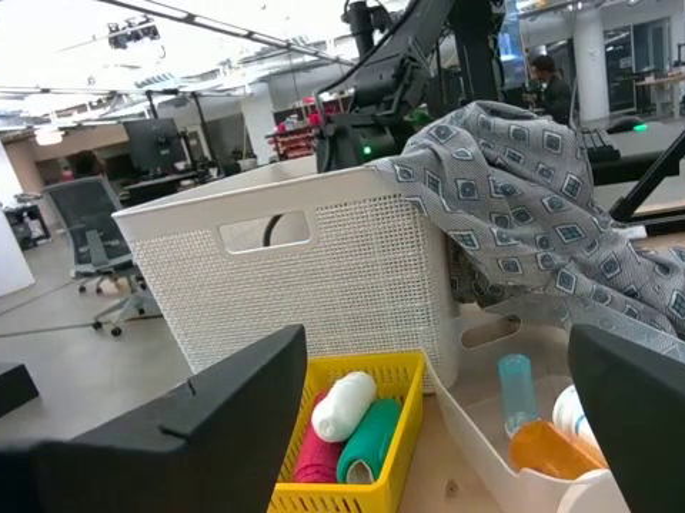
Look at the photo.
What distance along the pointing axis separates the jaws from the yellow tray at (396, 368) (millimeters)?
approximately 245 millimeters
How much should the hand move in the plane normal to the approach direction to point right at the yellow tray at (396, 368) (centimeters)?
1.3 centimeters left; 16.7 centimeters down
